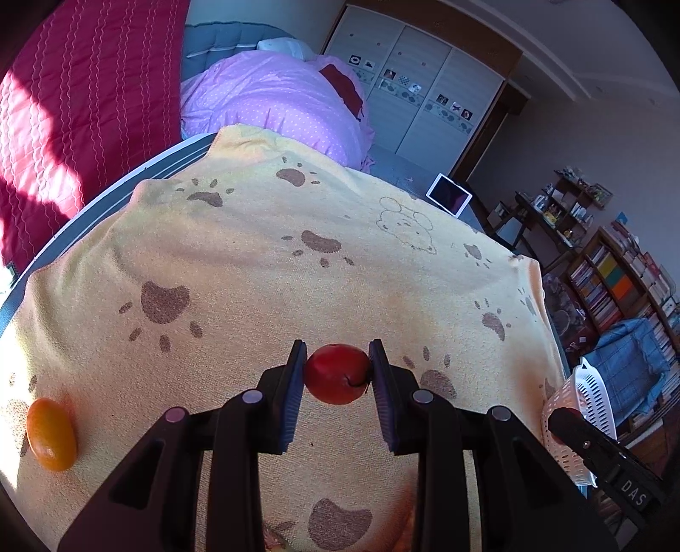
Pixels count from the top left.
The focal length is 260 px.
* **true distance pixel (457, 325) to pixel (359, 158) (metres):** 1.07
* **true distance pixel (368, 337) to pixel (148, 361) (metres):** 0.17
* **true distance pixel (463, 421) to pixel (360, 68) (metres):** 3.90
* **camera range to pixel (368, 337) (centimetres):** 22
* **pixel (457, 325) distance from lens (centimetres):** 27
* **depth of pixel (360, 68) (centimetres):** 266
